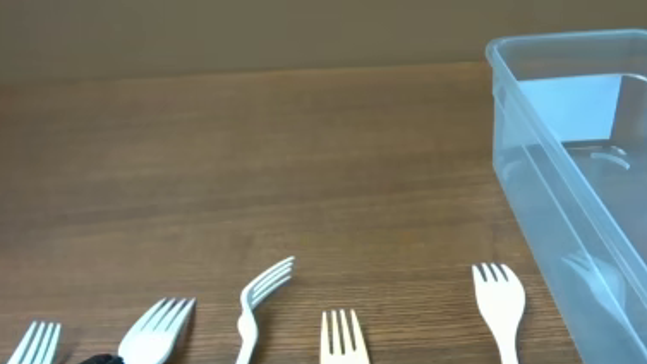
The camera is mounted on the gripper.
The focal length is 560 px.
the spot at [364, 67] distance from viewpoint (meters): 0.613
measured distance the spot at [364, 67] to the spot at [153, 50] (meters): 0.228
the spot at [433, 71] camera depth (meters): 0.589
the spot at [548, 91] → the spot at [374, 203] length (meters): 0.156
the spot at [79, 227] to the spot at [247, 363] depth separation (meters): 0.122
